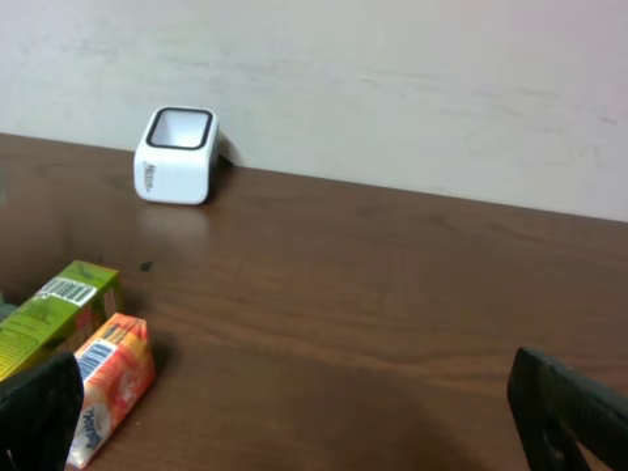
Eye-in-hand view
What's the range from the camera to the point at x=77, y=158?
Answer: About 58.7 centimetres from the camera.
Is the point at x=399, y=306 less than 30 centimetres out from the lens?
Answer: no
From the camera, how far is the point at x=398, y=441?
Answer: 26.8 centimetres or so.
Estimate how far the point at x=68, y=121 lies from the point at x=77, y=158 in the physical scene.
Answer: Looks like 8.3 centimetres.
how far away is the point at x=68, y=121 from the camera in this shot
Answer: About 62.4 centimetres.
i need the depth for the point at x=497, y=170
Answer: Somewhere near 57.6 centimetres.
